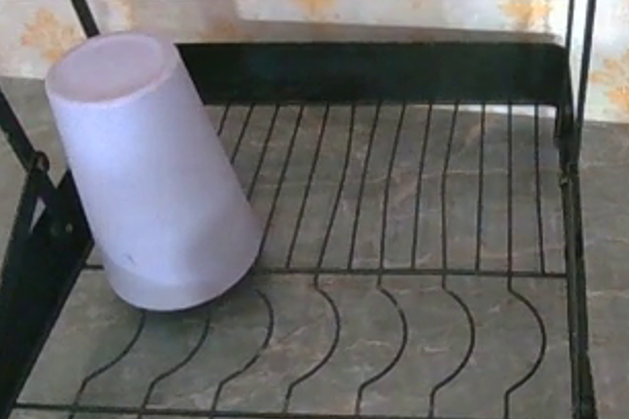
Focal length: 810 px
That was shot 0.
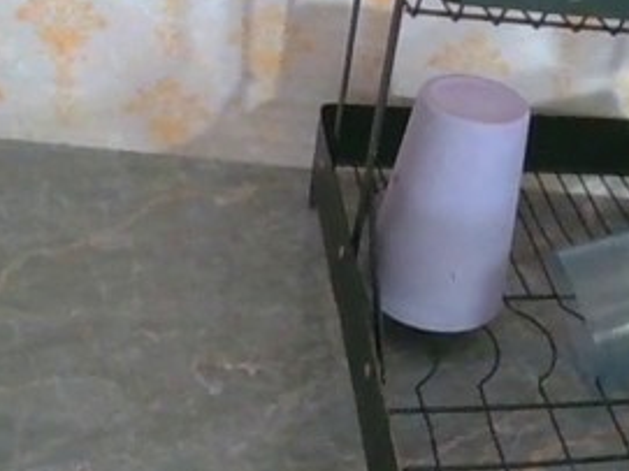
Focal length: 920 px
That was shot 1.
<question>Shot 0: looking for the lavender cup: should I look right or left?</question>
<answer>left</answer>
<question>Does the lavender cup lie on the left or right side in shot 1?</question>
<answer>right</answer>
